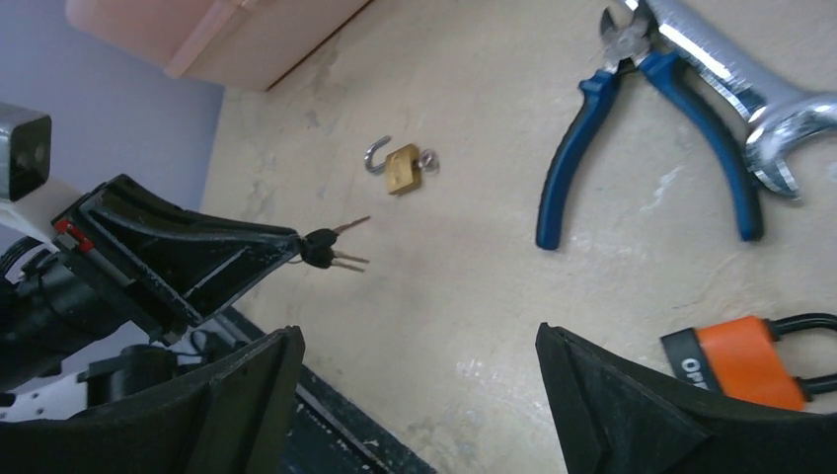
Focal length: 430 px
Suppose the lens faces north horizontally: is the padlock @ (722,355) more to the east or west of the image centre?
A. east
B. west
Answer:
A.
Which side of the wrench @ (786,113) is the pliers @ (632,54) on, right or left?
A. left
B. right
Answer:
A.
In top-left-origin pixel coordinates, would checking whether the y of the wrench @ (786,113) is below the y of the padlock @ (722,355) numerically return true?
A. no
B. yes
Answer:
B.
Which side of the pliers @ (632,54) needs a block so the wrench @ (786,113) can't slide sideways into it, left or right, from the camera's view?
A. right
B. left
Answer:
A.
